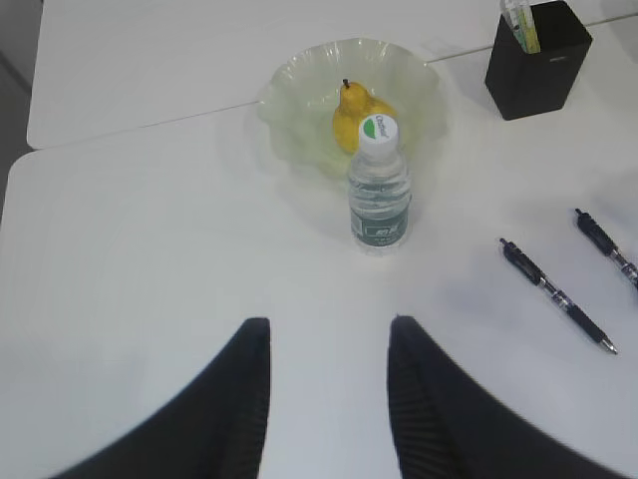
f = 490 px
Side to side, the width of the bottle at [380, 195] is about 5.4 centimetres.
